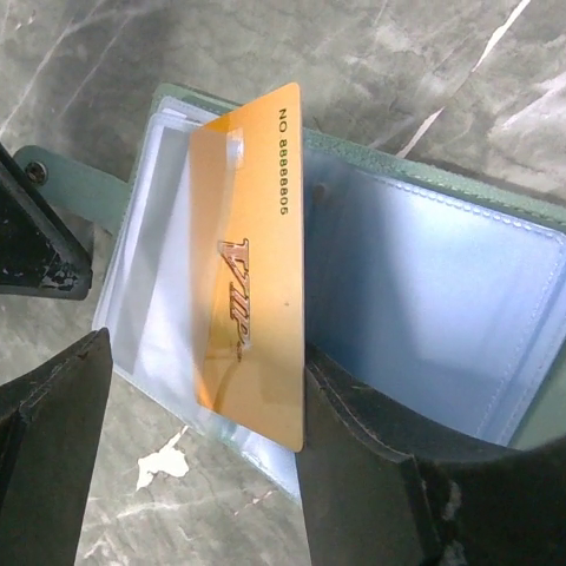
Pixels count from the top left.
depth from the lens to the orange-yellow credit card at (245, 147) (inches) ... 5.1
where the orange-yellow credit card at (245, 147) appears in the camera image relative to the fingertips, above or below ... above
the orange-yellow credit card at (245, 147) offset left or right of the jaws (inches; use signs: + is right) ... 0.5
